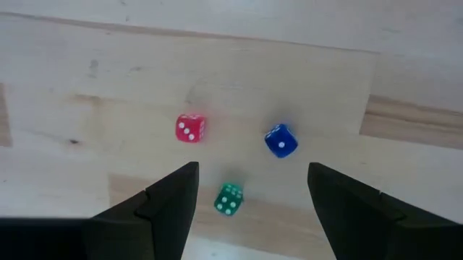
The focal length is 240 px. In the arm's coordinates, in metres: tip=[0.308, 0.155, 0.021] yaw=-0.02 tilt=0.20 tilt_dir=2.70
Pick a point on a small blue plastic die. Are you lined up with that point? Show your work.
Small blue plastic die: at (280, 138)
Going straight down, the gripper lands at: (259, 146)
Error right in the picture ≈ 0.011 m
Error up in the picture ≈ 0.009 m
Picture right, in the arm's axes = (cos(yaw), sin(yaw)) = (cos(-0.02), sin(-0.02)) = (1.000, -0.020)
Picture up, in the arm's axes = (-sin(yaw), cos(yaw)) = (0.020, 1.000)
Move = error right × picture right + error up × picture up = 0.011 × (1.000, -0.020) + 0.009 × (0.020, 1.000) = (0.011, 0.009) m
Goal = tip + move = (0.308, 0.155) + (0.011, 0.009) = (0.319, 0.164) m
Length of the move = √(0.011² + 0.009²) = 0.014 m
Lined up (within 0.02 m)? 0.014 < 0.02, so yes
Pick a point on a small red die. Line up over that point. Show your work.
Small red die: at (190, 125)
Going straight down, the gripper lands at: (259, 146)
Error right in the picture ≈ -0.037 m
Error up in the picture ≈ 0.015 m
Picture right, in the arm's axes = (cos(yaw), sin(yaw)) = (cos(-0.02), sin(-0.02)) = (1.000, -0.020)
Picture up, in the arm's axes = (-sin(yaw), cos(yaw)) = (0.020, 1.000)
Move = error right × picture right + error up × picture up = -0.037 × (1.000, -0.020) + 0.015 × (0.020, 1.000) = (-0.037, 0.016) m
Goal = tip + move = (0.308, 0.155) + (-0.037, 0.016) = (0.271, 0.171) m
Length of the move = √((-0.037)² + 0.016²) = 0.040 m
Lined up already (within 0.02 m)? 0.040 ≥ 0.02, so no
